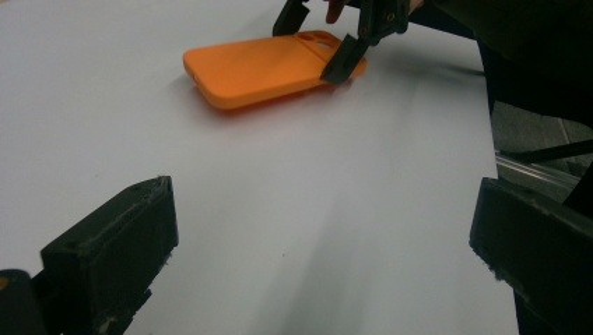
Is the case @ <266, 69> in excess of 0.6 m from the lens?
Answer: No.
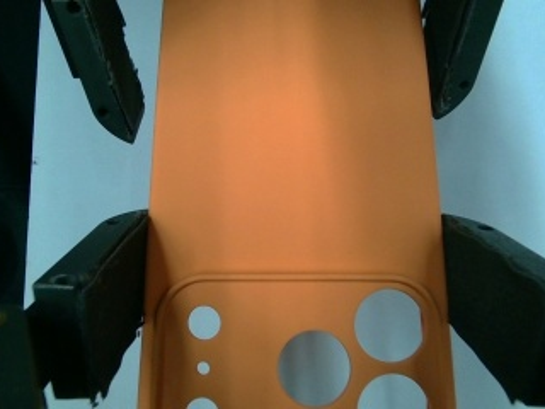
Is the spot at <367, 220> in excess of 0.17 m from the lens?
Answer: No.
